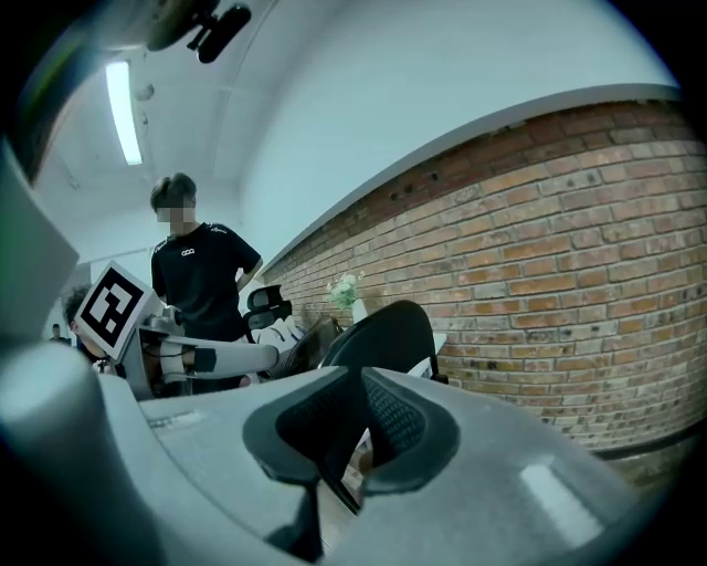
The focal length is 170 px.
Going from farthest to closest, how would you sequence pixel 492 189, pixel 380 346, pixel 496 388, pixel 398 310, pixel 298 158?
pixel 298 158, pixel 496 388, pixel 492 189, pixel 398 310, pixel 380 346

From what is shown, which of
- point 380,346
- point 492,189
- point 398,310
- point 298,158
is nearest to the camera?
point 380,346

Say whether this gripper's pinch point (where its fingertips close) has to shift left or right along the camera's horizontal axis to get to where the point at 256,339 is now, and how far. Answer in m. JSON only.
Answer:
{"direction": "left", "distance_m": 0.443}

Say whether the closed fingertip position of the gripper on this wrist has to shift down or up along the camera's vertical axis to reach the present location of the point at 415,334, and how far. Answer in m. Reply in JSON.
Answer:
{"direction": "down", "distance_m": 0.075}

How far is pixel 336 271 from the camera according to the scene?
41.24 inches

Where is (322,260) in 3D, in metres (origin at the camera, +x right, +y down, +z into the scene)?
(-0.248, -0.147, 1.138)

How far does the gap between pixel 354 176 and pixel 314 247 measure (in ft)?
2.12

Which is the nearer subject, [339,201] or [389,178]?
[389,178]

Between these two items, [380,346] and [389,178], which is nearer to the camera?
[380,346]

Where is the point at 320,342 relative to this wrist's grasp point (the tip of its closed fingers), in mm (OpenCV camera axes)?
(-107, 134, 385)

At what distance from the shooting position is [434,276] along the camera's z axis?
24.75 inches

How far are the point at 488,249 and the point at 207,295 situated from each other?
3.857ft

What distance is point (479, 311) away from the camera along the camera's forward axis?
0.52 m

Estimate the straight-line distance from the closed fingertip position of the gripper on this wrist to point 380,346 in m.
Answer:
0.17

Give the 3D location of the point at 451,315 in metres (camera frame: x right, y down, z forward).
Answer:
(0.367, 0.134, 0.602)

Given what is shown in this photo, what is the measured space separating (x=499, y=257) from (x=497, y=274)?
6.0 centimetres

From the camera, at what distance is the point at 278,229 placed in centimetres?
124.2

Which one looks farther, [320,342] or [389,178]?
[389,178]

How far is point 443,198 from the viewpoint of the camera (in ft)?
1.79

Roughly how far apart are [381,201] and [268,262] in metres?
1.30

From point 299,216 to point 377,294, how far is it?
0.69 m

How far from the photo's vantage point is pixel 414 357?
0.37 metres

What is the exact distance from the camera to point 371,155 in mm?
561

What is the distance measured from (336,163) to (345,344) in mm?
808

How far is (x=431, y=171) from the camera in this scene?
0.55 metres

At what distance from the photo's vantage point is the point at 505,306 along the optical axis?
1.504ft

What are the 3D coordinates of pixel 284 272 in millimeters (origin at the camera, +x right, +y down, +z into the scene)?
(-759, -94, 1646)
